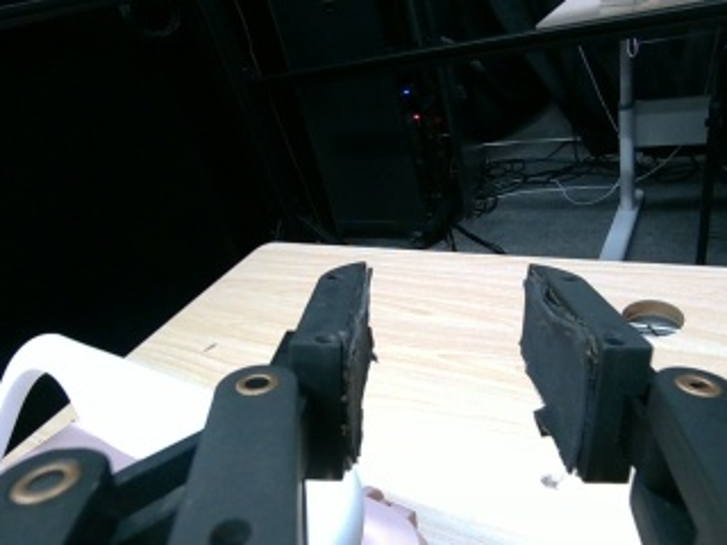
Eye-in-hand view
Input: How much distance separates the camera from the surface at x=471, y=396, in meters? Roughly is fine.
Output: Approx. 0.40 m.
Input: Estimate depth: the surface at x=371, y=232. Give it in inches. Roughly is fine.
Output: Approx. 74 in.
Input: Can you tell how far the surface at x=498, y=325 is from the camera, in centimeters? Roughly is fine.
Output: Approx. 46 cm.
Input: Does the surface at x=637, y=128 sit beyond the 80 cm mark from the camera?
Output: Yes.
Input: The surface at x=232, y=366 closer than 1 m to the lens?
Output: Yes.
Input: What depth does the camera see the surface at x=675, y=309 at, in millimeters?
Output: Approx. 411 mm.
